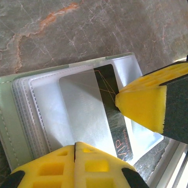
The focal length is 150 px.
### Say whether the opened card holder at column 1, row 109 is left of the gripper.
Yes.

